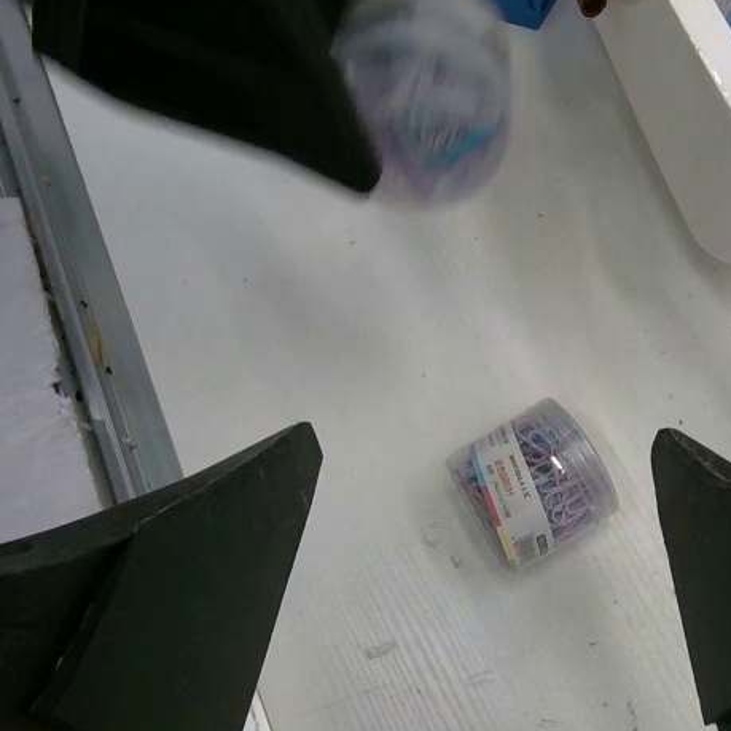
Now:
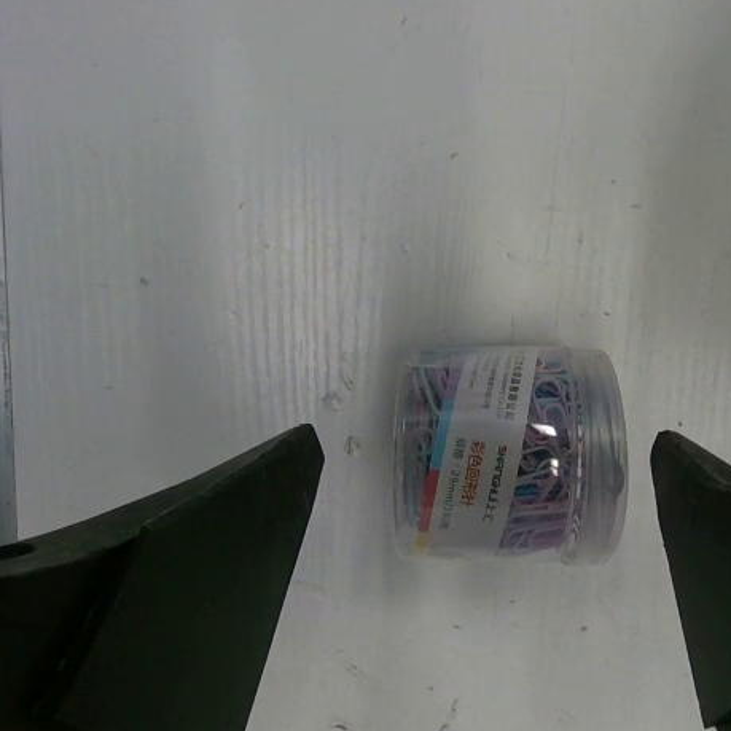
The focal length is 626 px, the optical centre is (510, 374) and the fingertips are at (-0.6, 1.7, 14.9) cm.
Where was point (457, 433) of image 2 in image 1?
[485, 463]
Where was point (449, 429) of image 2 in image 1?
[479, 463]
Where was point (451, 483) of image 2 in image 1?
[496, 488]
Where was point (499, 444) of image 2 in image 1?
[508, 455]
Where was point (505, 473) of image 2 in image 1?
[521, 469]
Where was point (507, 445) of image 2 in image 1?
[512, 453]
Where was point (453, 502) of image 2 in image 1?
[503, 498]
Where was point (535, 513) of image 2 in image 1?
[558, 491]
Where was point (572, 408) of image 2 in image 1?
[541, 428]
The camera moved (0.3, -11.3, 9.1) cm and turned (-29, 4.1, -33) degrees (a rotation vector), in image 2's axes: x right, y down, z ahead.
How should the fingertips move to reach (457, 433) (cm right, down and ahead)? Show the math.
Same point in image 1: (485, 463)
Lens distortion: small
Corrected for the turn = (485, 463) rotated by (29, -4.1, 33) degrees = (486, 108)
Shift in y = 108 - 433 = -325 px
Pixels from centre = 108 - 374 = -266 px
Depth = (focal length * move down - pixels from centre * move ahead) / shift = (626 * (-11.3) - (-266) * 9.1) / (-325) = (-7073.8 - (-2420.6)) / (-325) = -4653.2 / (-325) = 14.3 cm
Right of the camera = (x - centre x) * depth / focal length = (457 - 510) * 14.3 / 626 = -1.2 cm
Down from the camera = (y - centre y) * depth / focal length = (433 - 374) * 14.3 / 626 = 1.3 cm
From the fingertips = (right, down, depth) - fingertips = (-1.2, 1.3, 14.3) - (-0.6, 1.7, 14.9) = (-0.6, -0.4, -0.6) cm
Between the fingers? yes
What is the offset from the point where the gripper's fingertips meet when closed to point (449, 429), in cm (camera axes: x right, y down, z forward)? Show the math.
Same point in image 1: (479, 463)
Lens distortion: small
Corrected for the turn = (479, 463) rotated by (29, -4.1, 33) degrees = (480, 104)
Shift in y = 104 - 429 = -325 px
Pixels from centre = 104 - 374 = -270 px
Depth = (focal length * move down - pixels from centre * move ahead) / shift = (626 * (-11.3) - (-270) * 9.1) / (-325) = (-7073.8 - (-2457)) / (-325) = -4616.8 / (-325) = 14.2 cm
Right of the camera = (x - centre x) * depth / focal length = (449 - 510) * 14.2 / 626 = -1.4 cm
Down from the camera = (y - centre y) * depth / focal length = (429 - 374) * 14.2 / 626 = 1.2 cm
From the fingertips = (right, down, depth) - fingertips = (-1.4, 1.2, 14.2) - (-0.6, 1.7, 14.9) = (-0.8, -0.5, -0.7) cm
Between the fingers? yes
